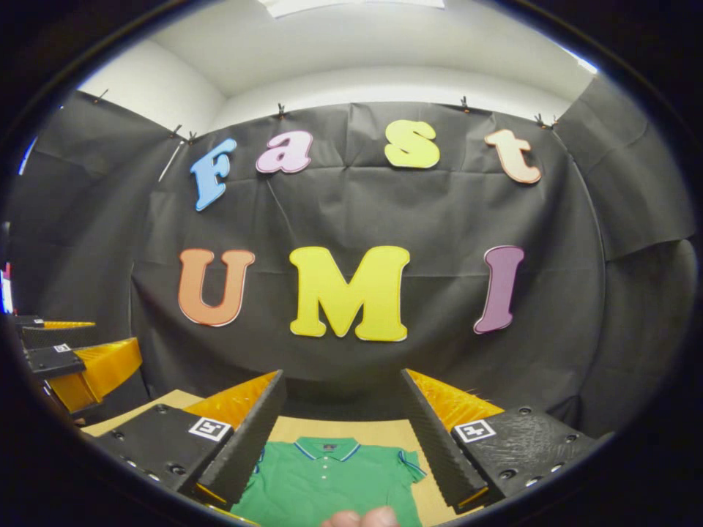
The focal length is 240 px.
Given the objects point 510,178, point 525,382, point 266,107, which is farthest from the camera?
point 266,107

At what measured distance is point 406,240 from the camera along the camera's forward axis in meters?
0.680

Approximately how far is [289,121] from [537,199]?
3.492ft

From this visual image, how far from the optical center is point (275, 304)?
687mm

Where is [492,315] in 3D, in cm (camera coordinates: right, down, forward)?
(43.9, 17.7, 61.5)

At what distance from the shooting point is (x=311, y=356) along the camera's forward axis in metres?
0.655

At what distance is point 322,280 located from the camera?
68.6cm

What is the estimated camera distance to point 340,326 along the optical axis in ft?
2.169

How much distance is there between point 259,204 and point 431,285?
63.9cm

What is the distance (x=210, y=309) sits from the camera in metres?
0.671

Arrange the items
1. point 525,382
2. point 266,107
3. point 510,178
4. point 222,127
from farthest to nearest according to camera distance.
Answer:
point 266,107
point 222,127
point 510,178
point 525,382

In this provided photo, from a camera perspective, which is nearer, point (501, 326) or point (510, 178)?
point (501, 326)

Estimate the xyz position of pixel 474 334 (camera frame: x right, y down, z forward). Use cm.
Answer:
(38.2, 24.7, 62.4)

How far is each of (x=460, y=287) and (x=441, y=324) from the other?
135 mm

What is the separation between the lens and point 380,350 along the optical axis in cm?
64.3

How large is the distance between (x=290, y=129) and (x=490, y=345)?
1.188 metres

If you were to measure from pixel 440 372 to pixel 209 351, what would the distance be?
78.1 cm

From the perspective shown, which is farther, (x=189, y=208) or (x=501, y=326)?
(x=189, y=208)

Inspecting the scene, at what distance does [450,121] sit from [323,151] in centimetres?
56.7

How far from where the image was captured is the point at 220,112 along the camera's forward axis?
1.139 meters

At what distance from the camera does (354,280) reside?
2.217ft

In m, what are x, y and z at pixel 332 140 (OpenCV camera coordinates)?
(-0.069, -0.531, 0.772)
